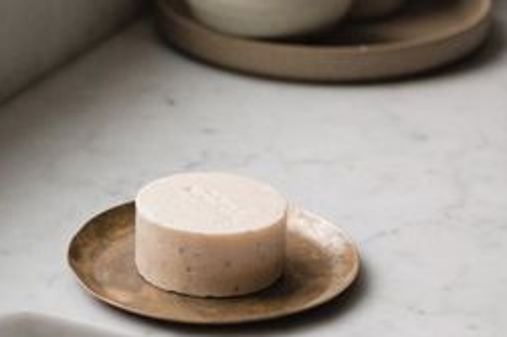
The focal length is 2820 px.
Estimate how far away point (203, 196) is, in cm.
134.2
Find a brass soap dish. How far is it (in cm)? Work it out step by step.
Location: (287, 295)
Endpoints: (71, 267), (356, 275)
Apparent size = sqrt((356 - 71)**2 + (275 - 267)**2) = 285 px
Real size ~ 13.6 cm
Distance = focal length * real size / apparent size = 2820 * 13.6 / 285 = 134.6 cm
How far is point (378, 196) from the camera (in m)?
1.419
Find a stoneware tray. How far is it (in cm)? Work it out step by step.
Location: (350, 43)
Endpoints: (172, 43), (487, 27)
Apparent size = sqrt((487 - 172)**2 + (43 - 27)**2) = 315 px
Real size ~ 17.5 cm
Distance = focal length * real size / apparent size = 2820 * 17.5 / 315 = 156.7 cm
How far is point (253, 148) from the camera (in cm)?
146.6
